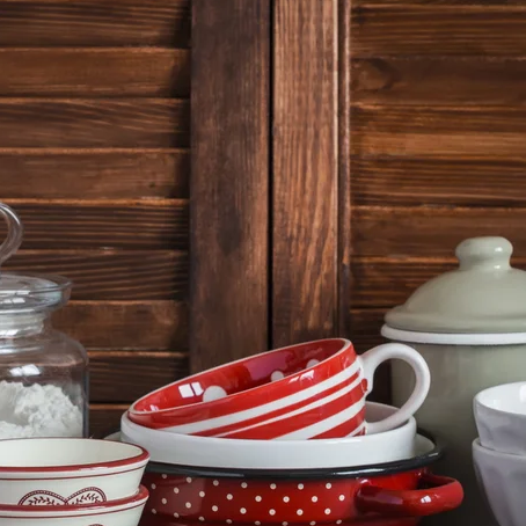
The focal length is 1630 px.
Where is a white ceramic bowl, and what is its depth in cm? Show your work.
Pixel: (276, 447)
Edge pixels: (125, 440), (413, 445)
Apparent size = √((413 - 125)² + (445 - 440)²) = 288 px
True size ≈ 18.4 cm
Depth = focal length · true size / apparent size = 1630 · 18.4 / 288 = 104.1 cm
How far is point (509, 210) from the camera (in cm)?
128.7
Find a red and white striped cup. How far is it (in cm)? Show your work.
Pixel: (283, 394)
Edge pixels: (130, 413), (429, 378)
Apparent size = √((429 - 130)² + (413 - 378)²) = 301 px
True size ≈ 19.7 cm
Depth = focal length · true size / apparent size = 1630 · 19.7 / 301 = 106.7 cm
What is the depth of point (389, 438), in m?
1.068
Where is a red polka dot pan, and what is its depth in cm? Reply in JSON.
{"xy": [290, 517], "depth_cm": 103.5}
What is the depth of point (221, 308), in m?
1.275
